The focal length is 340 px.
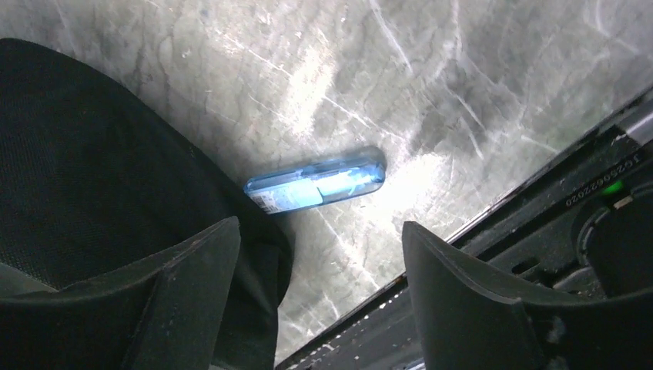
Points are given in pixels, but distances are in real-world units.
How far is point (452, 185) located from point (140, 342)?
5.97 inches

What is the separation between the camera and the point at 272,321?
0.201 meters

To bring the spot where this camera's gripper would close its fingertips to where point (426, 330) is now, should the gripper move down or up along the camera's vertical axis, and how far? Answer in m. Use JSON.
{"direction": "down", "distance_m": 0.029}

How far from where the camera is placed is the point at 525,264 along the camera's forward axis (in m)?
0.182

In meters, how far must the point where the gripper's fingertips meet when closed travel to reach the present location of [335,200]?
0.042

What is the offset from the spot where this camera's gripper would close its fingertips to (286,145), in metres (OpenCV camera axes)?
(-0.020, -0.040, 0.041)

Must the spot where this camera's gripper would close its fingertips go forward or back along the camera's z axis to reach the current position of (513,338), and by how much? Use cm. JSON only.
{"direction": "back", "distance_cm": 9.2}

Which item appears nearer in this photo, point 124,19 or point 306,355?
point 124,19

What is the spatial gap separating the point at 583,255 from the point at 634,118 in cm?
6.8

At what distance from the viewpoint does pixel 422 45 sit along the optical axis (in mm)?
144

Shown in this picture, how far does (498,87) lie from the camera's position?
14.5 centimetres

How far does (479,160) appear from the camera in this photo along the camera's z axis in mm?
165

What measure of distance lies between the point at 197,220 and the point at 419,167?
12.0cm

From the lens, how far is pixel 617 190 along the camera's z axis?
0.146 metres

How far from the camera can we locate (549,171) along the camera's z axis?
15.9 centimetres

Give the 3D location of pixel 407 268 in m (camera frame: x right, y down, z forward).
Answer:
(0.031, 0.035, 0.139)

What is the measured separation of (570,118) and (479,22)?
58mm

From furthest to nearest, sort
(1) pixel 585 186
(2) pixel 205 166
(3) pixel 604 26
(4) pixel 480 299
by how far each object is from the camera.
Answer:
(2) pixel 205 166 > (1) pixel 585 186 > (3) pixel 604 26 > (4) pixel 480 299

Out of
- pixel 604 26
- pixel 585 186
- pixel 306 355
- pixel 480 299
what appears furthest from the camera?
pixel 306 355

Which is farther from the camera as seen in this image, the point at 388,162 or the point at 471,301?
the point at 388,162

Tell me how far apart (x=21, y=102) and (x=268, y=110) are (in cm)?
10.7

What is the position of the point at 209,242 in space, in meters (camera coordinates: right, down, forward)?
(-0.042, 0.020, 0.114)

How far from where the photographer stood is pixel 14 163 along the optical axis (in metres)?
0.130

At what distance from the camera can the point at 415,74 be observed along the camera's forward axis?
151mm

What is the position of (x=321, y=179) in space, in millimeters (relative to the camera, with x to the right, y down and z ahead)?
(-6, -2, 182)

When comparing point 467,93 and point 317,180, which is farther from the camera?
point 317,180

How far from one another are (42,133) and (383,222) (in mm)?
172
